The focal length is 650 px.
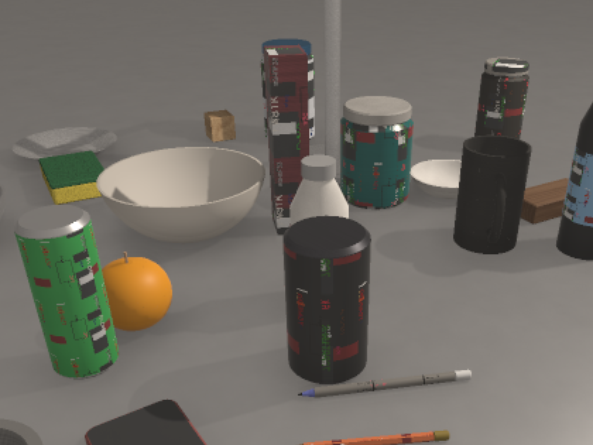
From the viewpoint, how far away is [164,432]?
459mm

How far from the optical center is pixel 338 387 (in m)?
0.498

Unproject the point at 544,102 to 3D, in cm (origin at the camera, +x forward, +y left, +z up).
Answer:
(125.0, -47.2, 22.7)

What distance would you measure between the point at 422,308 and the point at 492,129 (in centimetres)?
46.0

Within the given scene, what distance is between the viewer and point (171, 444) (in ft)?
1.472

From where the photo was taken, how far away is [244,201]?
28.15 inches

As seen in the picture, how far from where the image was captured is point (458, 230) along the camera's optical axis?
2.373 ft

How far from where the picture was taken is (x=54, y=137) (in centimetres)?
106.5

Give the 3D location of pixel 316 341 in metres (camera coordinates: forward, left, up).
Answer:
(0.493, -0.016, -0.091)

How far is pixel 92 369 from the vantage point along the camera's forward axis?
52.6 cm

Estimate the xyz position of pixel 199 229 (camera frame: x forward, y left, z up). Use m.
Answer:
(0.704, 0.102, -0.009)

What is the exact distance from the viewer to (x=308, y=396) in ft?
1.632

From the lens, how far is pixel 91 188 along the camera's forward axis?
865 millimetres
